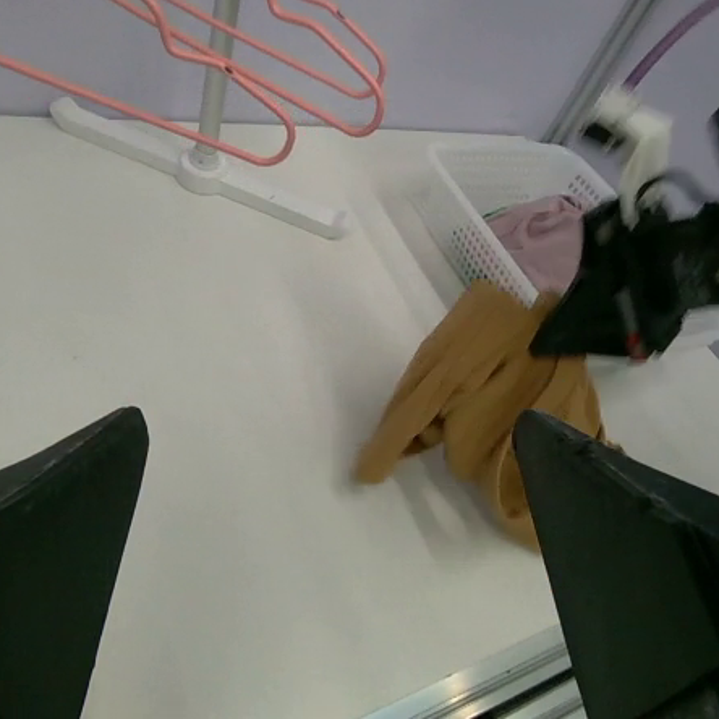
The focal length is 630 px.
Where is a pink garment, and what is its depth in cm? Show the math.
Position in the image: (541, 232)
Edges: (516, 263), (584, 213)
Size in the image = sqrt((584 - 516)^2 + (263 - 213)^2) = 84 px
Real size: about 8.6 cm
Distance = focal length * real size / size in the image = 630 * 8.6 / 84 = 64.5 cm
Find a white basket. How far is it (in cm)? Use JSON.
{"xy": [483, 177], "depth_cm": 84.7}
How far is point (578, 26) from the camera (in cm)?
97.6
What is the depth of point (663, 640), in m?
0.08
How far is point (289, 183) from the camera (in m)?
0.80
